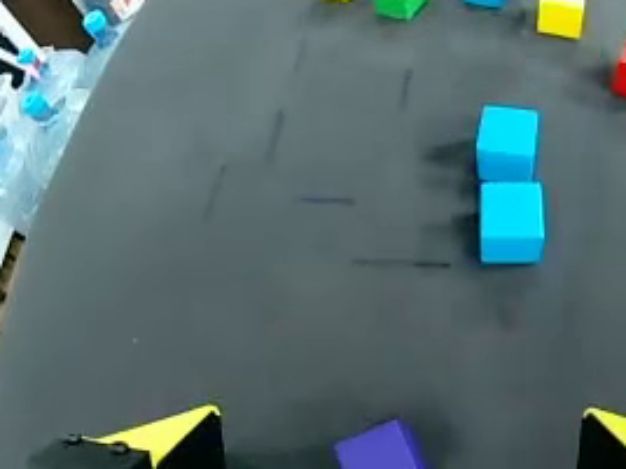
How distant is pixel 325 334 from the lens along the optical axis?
0.251 metres

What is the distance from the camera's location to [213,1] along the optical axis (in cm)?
43.1

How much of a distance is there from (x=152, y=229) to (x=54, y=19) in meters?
1.694

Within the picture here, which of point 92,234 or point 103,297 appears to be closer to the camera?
point 103,297

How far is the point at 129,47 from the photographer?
0.443 m

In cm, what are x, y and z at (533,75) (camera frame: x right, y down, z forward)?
(13.9, -10.4, 28.1)

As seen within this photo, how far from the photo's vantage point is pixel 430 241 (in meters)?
0.254

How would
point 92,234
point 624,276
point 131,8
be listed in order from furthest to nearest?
point 131,8, point 92,234, point 624,276

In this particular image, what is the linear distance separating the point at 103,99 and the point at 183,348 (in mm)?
265

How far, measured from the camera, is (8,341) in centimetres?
32.8

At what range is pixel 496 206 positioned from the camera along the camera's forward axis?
8.61 inches

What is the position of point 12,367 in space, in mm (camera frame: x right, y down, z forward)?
(-233, 98, 315)

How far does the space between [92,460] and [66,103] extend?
1243 millimetres

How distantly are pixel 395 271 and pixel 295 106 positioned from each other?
0.143 m

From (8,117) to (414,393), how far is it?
4.787 feet

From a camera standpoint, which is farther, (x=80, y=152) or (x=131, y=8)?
(x=131, y=8)

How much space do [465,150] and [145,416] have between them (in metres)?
0.243

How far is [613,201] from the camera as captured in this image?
229 millimetres

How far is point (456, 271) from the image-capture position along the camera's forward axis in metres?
0.243

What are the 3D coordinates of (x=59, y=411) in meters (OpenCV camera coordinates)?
(-0.175, 0.116, 0.284)

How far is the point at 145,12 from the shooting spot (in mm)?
469

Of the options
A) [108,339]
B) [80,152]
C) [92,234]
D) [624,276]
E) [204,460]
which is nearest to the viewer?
[204,460]

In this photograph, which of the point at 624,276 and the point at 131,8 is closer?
the point at 624,276
